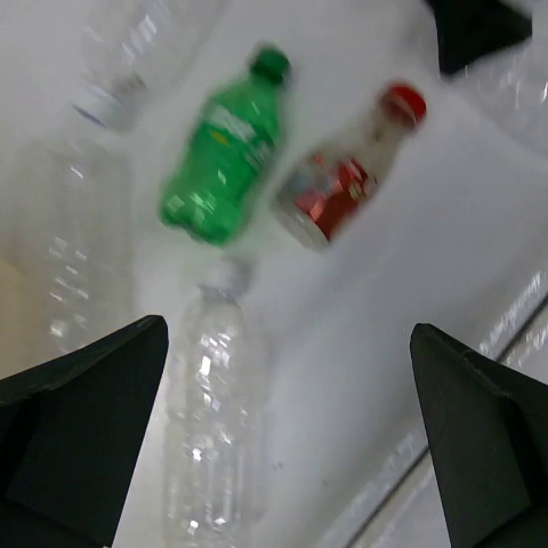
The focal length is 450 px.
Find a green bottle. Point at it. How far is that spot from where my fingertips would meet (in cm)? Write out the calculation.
Where the fingertips would meet: at (286, 328), depth ≈ 14.9 cm
Green bottle: at (234, 139), depth ≈ 32.2 cm
Forward = object depth - fingertip depth = 32.2 - 14.9 = 17.3 cm
Right of the fingertips ≈ -4.4 cm
Down from the fingertips ≈ -11.6 cm
Distance = √(forward² + right² + down²) = √(17.3² + (-4.4)² + (-11.6)²) = 21.3 cm
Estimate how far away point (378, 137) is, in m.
0.341
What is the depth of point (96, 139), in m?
0.372
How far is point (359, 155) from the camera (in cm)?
33.3
